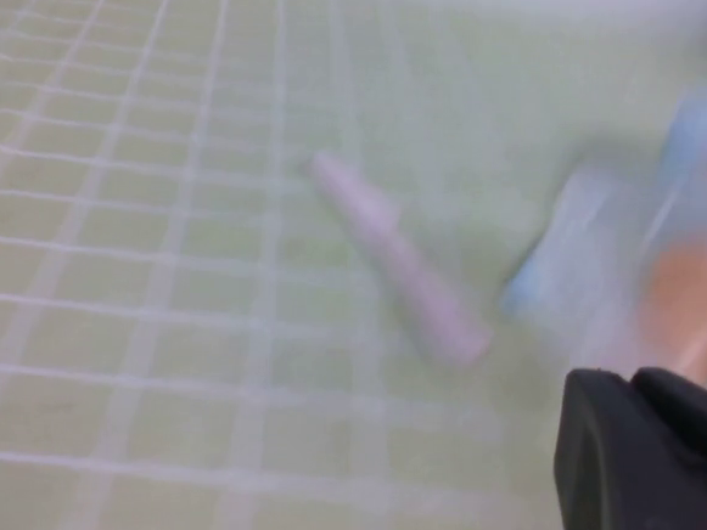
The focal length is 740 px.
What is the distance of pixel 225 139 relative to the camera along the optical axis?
1.535ft

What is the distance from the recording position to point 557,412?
334 mm

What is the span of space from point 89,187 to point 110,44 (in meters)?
0.20

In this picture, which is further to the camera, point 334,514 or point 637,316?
point 637,316

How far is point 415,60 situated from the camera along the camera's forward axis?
0.64 metres

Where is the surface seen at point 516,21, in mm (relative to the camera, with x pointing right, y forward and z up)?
(167, 765, 250)

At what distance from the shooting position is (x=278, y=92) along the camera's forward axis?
1.770 ft

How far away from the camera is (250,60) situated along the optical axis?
0.58 m

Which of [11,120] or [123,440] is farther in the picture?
[11,120]

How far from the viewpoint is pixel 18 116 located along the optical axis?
0.44 meters

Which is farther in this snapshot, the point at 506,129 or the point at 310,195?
the point at 506,129

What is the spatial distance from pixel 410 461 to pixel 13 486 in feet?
0.47

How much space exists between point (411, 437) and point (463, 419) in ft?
0.09

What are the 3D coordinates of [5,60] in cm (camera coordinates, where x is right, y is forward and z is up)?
(-23.4, 50.1, 13.8)

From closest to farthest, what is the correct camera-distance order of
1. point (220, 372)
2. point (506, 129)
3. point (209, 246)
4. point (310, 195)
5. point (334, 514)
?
point (334, 514) < point (220, 372) < point (209, 246) < point (310, 195) < point (506, 129)

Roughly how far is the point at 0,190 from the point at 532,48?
1.675 feet

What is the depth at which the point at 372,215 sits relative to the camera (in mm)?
425

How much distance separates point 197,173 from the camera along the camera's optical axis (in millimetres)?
429

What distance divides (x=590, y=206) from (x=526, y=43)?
0.996 ft

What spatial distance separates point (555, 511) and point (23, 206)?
285mm

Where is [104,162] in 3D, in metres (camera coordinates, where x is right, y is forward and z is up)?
(-0.140, 0.418, 0.058)

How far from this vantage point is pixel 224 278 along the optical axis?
14.00 inches

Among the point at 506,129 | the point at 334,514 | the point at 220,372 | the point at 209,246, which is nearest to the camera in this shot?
the point at 334,514
